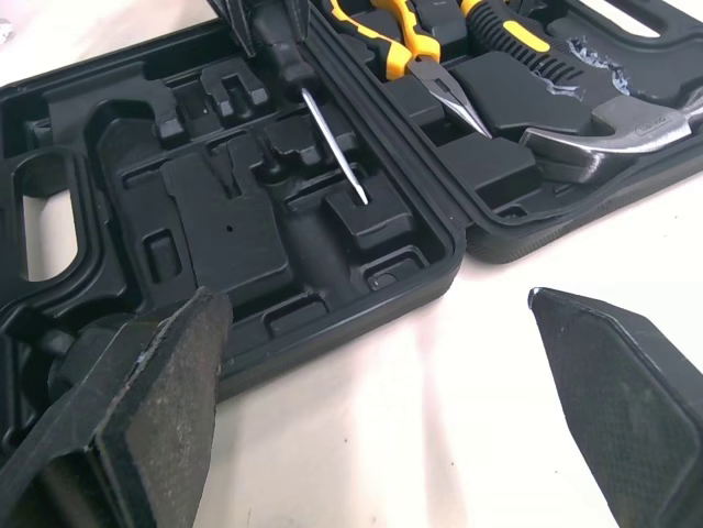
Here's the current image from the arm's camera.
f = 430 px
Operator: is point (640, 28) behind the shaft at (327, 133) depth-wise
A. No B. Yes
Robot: B.
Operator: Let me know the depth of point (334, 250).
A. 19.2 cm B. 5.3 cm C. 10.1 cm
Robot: A.
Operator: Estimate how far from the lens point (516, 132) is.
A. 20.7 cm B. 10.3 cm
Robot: A.
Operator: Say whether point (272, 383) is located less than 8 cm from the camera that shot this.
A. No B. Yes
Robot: A.
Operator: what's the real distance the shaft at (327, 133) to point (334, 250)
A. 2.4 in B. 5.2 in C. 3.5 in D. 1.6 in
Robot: A.
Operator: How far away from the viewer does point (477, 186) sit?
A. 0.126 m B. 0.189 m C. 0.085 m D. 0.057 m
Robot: B.
